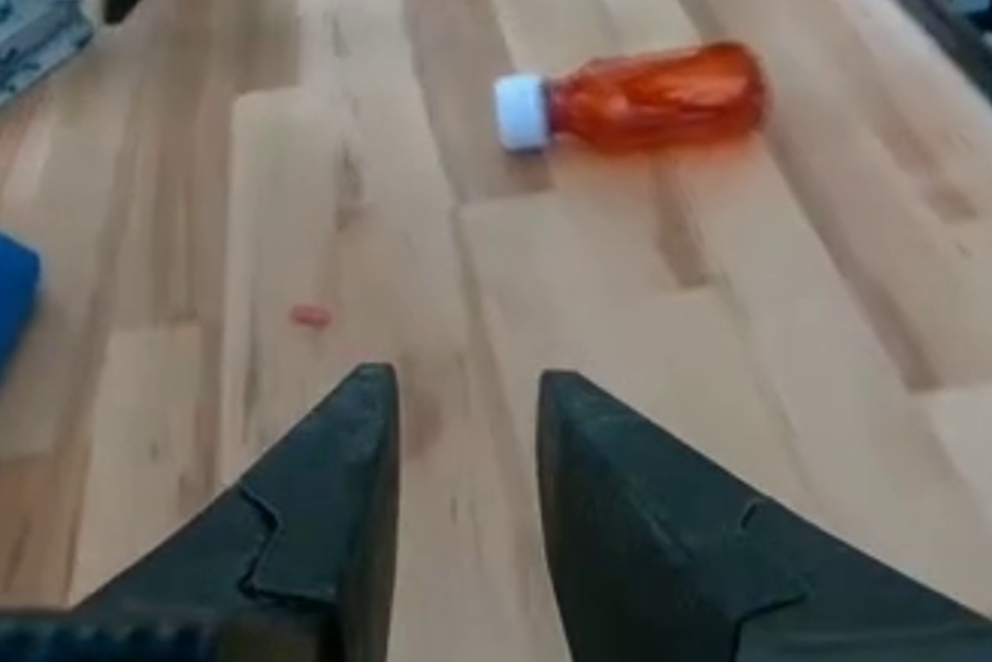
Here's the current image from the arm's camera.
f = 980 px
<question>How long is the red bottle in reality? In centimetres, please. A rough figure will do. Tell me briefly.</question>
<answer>Maybe 11 cm.</answer>
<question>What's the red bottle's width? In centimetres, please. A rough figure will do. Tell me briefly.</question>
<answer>Somewhere near 4 cm.</answer>
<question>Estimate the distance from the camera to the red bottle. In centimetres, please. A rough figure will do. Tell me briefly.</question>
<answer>Its depth is about 40 cm.</answer>
